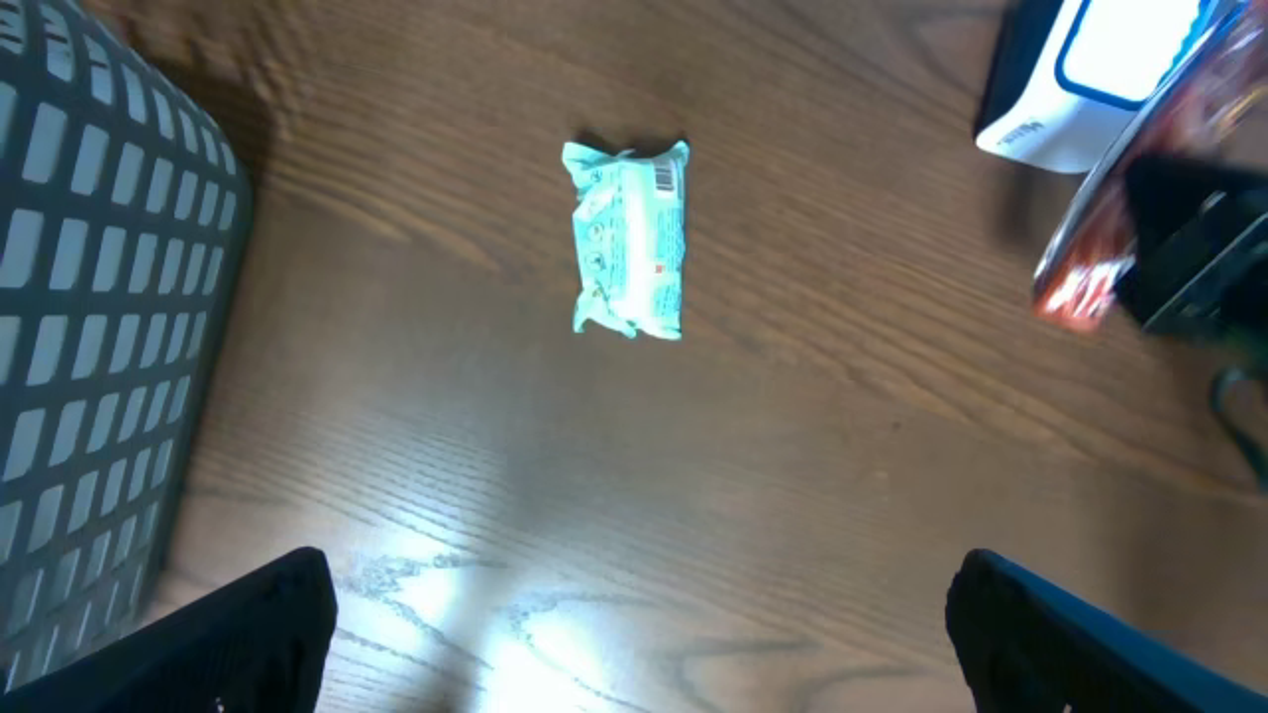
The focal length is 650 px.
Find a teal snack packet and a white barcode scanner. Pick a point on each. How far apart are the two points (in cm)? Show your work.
Teal snack packet: pixel (631, 189), depth ≈ 38.4 cm
White barcode scanner: pixel (1090, 52), depth ≈ 37.1 cm
Gap in the image plane ≈ 27.9 cm
Depth gap = 38.4 − 37.1 = 1.3 cm
Total distance = √(gap in the image plane² + depth gap²) = √(27.9² + 1.3²) = 27.9 cm
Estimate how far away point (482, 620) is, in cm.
42.5
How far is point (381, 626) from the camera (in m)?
0.42
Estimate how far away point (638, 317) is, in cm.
40.0
